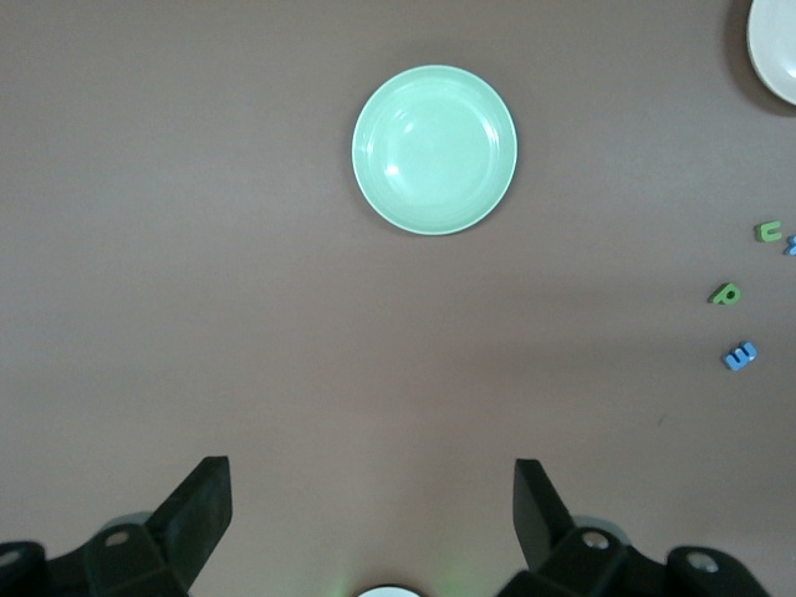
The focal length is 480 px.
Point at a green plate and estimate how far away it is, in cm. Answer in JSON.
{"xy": [435, 151], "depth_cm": 60.4}
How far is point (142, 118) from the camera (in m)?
0.611
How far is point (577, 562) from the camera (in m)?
0.097
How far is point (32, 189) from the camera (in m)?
0.629
